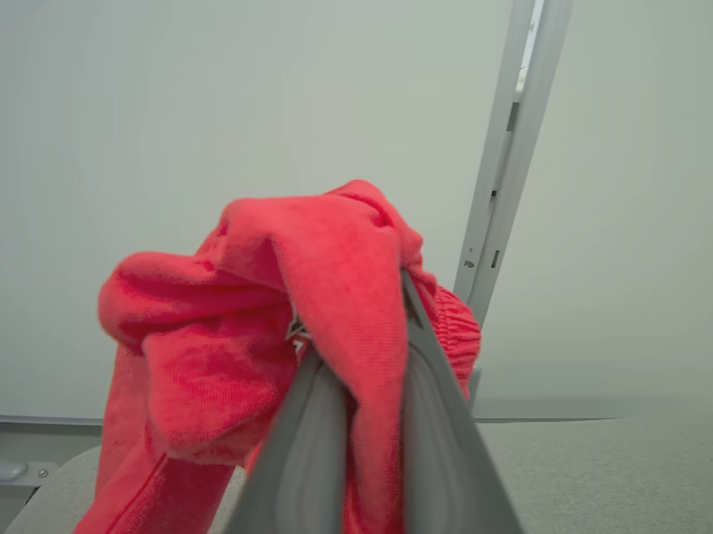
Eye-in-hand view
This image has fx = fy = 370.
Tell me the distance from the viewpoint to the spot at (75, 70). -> 18.9 in, roughly.
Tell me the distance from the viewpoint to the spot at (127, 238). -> 23.3 in, roughly.
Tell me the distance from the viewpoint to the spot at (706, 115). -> 21.3 in, roughly.
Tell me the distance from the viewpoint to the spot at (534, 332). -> 28.4 in, roughly.
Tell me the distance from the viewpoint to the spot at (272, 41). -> 18.8 in, roughly.
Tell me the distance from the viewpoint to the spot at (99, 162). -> 21.1 in, roughly.
